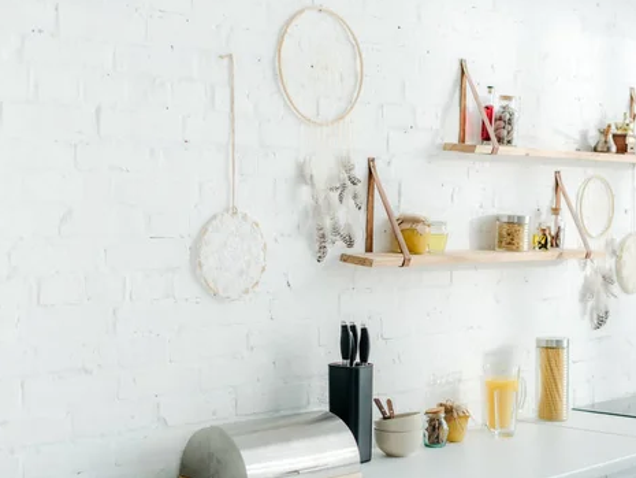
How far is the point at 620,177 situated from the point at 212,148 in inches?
74.9

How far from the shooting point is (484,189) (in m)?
3.19

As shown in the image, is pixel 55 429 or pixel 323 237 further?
pixel 323 237

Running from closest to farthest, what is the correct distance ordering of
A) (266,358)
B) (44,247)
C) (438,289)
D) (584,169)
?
(44,247)
(266,358)
(438,289)
(584,169)

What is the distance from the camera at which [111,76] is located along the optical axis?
7.41 feet

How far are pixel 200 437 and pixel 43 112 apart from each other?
828 mm

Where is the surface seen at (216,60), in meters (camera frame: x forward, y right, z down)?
(2.46, -0.25, -0.44)

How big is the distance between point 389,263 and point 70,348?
90 centimetres

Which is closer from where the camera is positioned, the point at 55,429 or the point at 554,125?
the point at 55,429

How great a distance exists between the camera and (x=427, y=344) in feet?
9.83

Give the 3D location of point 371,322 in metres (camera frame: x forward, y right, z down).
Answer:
(2.84, 0.15, 0.24)

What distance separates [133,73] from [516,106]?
1.36 metres

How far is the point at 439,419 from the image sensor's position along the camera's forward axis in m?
2.79

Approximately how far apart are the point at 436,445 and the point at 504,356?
22.5 inches

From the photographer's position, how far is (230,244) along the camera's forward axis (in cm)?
247

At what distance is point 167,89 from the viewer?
2.36m

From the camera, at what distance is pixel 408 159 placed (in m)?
2.93

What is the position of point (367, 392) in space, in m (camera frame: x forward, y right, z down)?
(2.56, 0.13, 0.39)

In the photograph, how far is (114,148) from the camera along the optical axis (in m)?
2.26

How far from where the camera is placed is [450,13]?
3.06 m

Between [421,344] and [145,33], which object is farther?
[421,344]

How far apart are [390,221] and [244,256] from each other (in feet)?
1.56

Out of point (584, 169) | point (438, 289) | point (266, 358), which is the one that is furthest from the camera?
point (584, 169)
